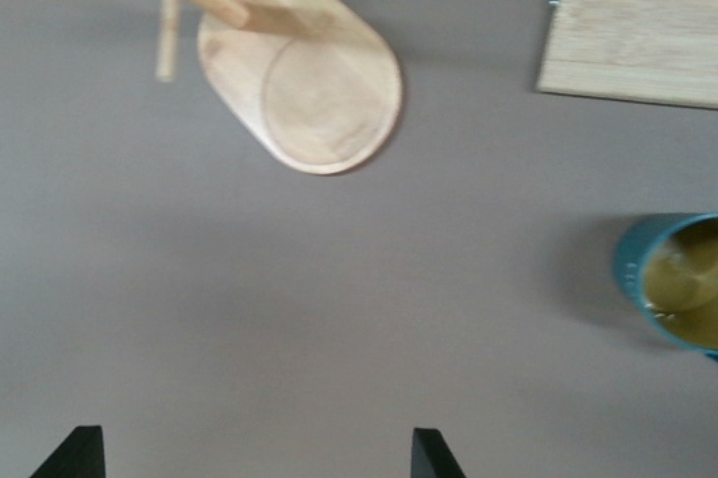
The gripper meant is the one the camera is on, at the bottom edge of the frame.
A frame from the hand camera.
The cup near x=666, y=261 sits 0.370 m from the gripper's fingertips.
